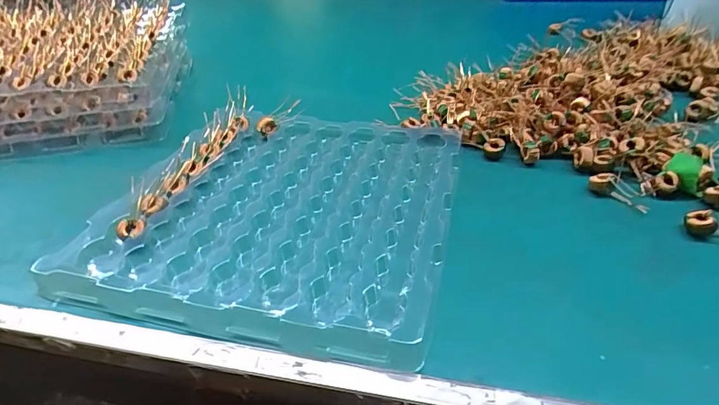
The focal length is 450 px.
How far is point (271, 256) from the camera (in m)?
0.394
